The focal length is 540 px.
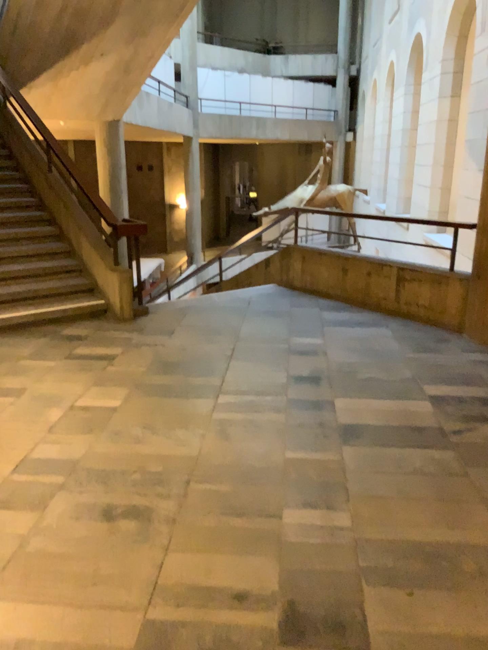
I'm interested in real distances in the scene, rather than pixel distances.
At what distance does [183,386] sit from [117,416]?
58 centimetres

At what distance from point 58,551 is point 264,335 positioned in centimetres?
279

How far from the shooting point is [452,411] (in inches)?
132

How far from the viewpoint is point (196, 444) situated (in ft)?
9.73

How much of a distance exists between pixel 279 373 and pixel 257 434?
3.02 feet

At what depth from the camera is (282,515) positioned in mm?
2377

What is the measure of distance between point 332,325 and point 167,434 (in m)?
2.29

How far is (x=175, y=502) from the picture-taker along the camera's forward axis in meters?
2.47

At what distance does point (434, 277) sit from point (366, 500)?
9.94 ft

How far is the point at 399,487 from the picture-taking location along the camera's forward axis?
259cm

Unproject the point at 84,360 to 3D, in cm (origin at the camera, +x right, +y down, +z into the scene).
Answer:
(-122, 33, 418)

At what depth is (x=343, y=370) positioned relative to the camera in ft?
13.0

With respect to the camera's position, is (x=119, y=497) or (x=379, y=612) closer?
(x=379, y=612)

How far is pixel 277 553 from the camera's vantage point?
7.04 ft

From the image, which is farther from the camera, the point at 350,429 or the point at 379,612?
the point at 350,429

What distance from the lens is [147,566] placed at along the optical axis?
2090 mm

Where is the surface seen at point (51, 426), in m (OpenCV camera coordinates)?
(-1.12, 0.64, 3.18)

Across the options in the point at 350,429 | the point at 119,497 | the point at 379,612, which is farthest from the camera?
the point at 350,429

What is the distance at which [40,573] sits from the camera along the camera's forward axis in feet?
6.73

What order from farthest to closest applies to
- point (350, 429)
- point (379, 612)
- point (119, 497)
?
1. point (350, 429)
2. point (119, 497)
3. point (379, 612)

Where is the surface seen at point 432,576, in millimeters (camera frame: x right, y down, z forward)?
(710, 972, 2045)

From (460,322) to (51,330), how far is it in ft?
11.9
